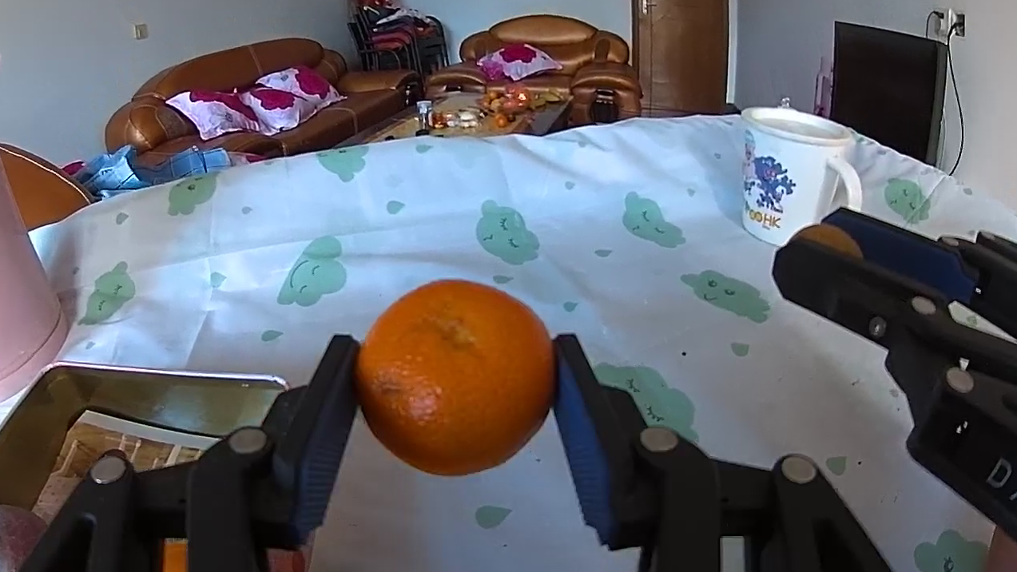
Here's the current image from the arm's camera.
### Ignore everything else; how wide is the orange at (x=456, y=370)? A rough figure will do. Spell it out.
Four centimetres

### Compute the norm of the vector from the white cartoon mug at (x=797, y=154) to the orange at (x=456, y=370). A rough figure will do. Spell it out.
Thirty-three centimetres

